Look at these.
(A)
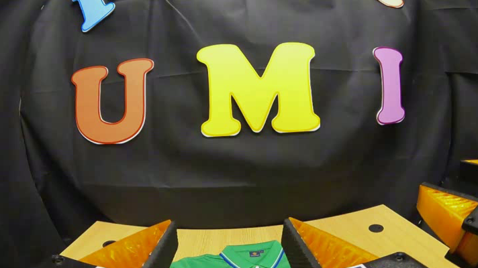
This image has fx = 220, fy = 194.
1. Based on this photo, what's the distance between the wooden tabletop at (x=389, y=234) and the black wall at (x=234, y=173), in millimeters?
roughly 531mm
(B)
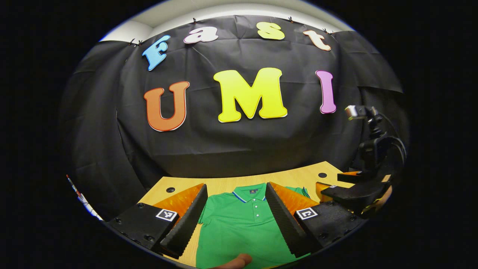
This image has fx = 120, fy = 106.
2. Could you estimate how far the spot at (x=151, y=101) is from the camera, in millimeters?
roughly 525mm
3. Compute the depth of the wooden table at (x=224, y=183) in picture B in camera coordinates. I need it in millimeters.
roughly 571mm
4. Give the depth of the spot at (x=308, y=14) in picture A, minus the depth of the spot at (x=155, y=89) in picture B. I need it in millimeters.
82mm
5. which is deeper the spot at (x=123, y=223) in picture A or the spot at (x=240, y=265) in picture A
the spot at (x=123, y=223) in picture A
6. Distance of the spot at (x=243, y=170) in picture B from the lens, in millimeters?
roughly 618mm
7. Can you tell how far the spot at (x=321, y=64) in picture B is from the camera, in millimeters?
roughly 466mm
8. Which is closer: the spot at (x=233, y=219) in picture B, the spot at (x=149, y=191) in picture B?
the spot at (x=233, y=219) in picture B
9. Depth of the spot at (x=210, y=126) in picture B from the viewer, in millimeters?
roughly 561mm
